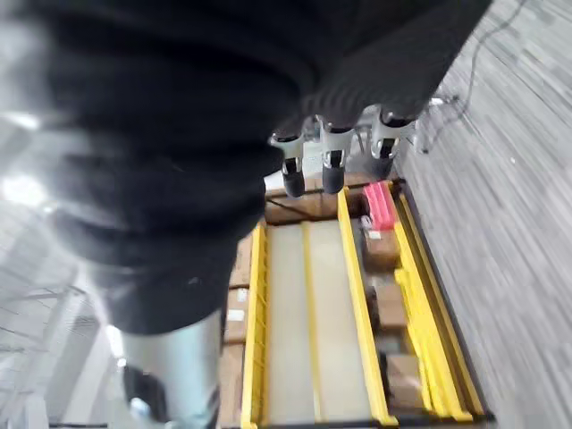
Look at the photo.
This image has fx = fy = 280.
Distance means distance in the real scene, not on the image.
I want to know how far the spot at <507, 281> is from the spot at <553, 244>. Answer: 9.3 in
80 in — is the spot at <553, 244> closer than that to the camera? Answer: yes
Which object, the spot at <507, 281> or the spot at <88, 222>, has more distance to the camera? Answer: the spot at <507, 281>
